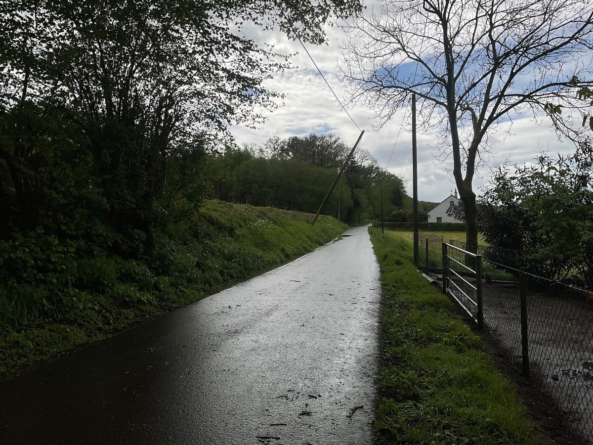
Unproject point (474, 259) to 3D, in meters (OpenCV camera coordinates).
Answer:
(3.10, 0.65, 6.72)

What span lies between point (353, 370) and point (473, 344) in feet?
6.85

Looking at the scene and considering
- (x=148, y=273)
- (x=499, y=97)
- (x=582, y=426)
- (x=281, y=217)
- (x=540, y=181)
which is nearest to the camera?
(x=582, y=426)

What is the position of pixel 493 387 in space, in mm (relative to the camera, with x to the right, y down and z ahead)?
(1959, 1641, 3828)

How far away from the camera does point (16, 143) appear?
5930 millimetres

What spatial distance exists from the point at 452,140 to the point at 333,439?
41.0 feet

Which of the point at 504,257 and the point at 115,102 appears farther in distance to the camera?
the point at 504,257

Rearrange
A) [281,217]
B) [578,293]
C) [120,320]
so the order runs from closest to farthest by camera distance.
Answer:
[578,293] < [120,320] < [281,217]

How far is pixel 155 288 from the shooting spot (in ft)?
26.2

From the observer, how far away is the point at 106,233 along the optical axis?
7531 mm

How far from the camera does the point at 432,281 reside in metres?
10.6

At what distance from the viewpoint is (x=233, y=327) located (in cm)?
610

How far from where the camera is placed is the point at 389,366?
4.50 m

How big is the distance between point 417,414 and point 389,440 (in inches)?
17.7

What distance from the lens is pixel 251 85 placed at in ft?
32.6

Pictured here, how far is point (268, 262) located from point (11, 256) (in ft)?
29.3

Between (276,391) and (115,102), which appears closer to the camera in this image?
(276,391)

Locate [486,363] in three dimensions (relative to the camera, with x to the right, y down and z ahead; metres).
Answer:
(2.26, 1.69, 4.61)

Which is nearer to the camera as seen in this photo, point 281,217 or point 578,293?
point 578,293

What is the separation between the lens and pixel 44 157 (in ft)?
20.6

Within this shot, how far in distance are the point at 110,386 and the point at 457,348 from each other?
424 cm

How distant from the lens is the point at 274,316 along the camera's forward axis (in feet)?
22.2

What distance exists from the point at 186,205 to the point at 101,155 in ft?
8.04
